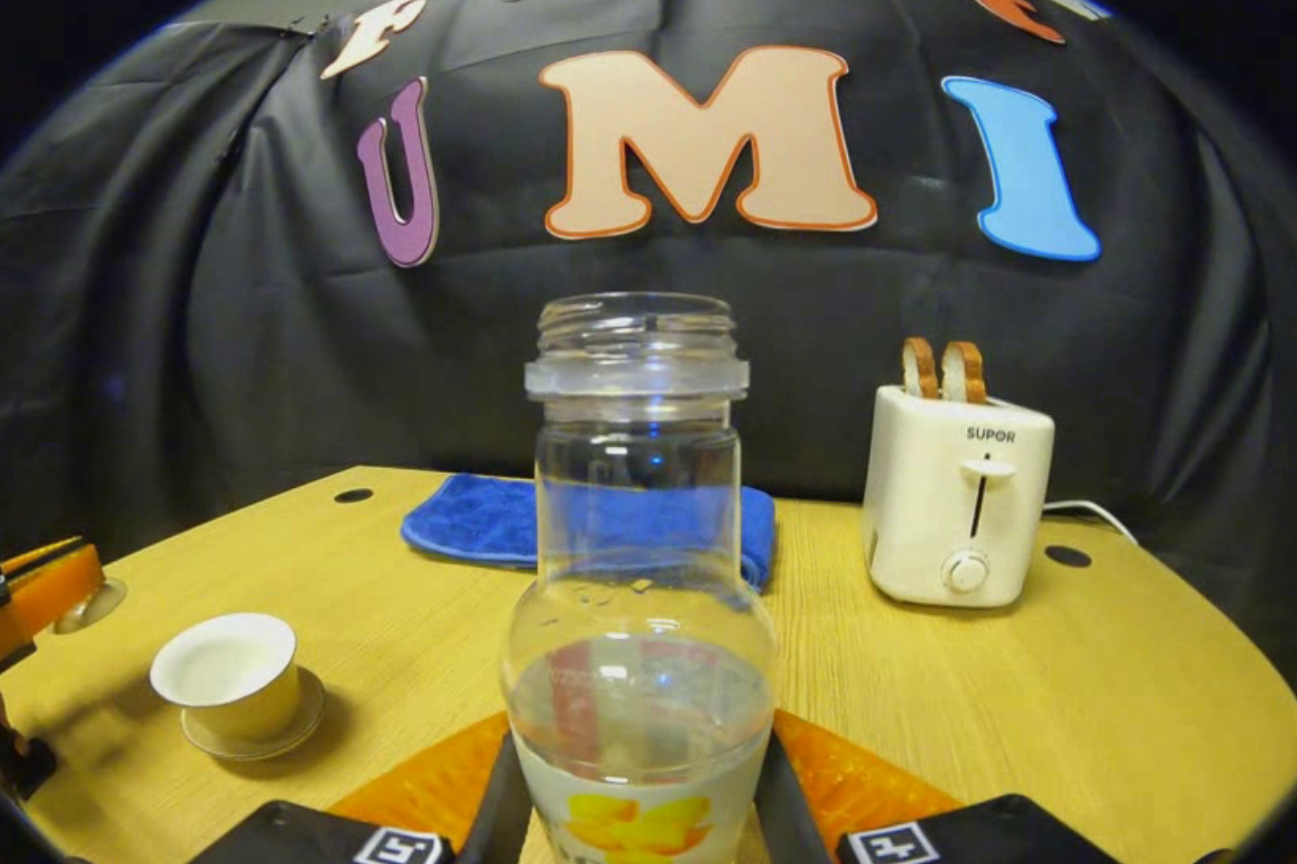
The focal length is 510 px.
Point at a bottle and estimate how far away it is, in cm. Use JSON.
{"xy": [636, 668], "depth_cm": 9.1}
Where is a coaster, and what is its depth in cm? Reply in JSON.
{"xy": [311, 720], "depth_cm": 19.2}
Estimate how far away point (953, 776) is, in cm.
16.9
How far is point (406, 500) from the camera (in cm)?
57.7
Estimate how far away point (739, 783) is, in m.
0.098
